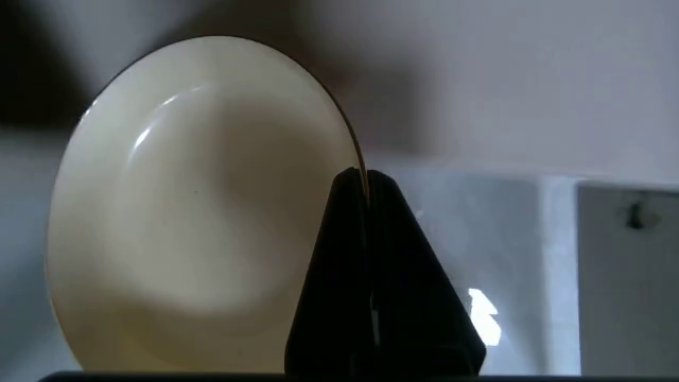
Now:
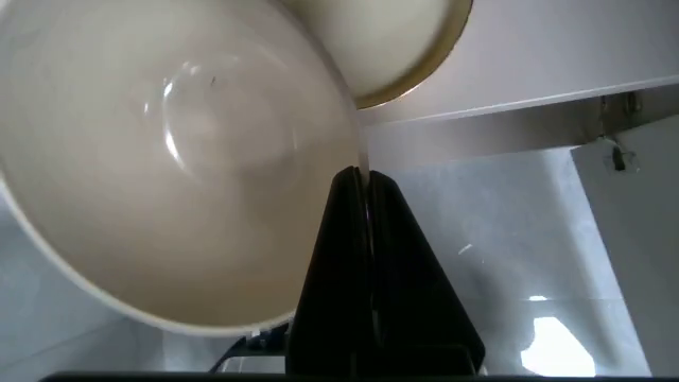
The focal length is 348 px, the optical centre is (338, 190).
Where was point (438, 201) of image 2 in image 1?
[420, 197]
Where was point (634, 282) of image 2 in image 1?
[604, 331]
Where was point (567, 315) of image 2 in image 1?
[517, 329]
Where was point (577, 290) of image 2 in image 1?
[533, 308]
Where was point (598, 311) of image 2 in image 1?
[547, 330]
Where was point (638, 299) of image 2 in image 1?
[601, 346]
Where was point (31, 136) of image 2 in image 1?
out of view
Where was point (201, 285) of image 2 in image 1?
out of view
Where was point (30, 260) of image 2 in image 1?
out of view
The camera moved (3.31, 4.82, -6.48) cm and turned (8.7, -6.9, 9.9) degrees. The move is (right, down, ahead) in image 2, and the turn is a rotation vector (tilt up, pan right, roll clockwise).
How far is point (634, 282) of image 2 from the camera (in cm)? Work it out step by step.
Match in image 1: (604, 331)
Lens distortion: small
Without the rotation = (604, 331) rotated by (-8.7, 6.9, -9.9) degrees = (732, 355)
Shift in x = 732 - 634 = 98 px
Pixels from centre = 732 - 338 = 394 px
Depth = (focal length * move right - pixels from centre * move ahead) / shift = (348 * 3.31 - 394 * (-6.48)) / 98 = (1151.88 - (-2553.12)) / 98 = 3705 / 98 = 37.8 cm
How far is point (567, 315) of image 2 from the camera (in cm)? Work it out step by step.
Match in image 1: (517, 329)
Lens distortion: small
Without the rotation = (517, 329) rotated by (-8.7, 6.9, -9.9) degrees = (620, 366)
Shift in x = 620 - 567 = 53 px
Pixels from centre = 620 - 338 = 282 px
Depth = (focal length * move right - pixels from centre * move ahead) / shift = (348 * 3.31 - 282 * (-6.48)) / 53 = (1151.88 - (-1827.36)) / 53 = 2979.24 / 53 = 56.2 cm
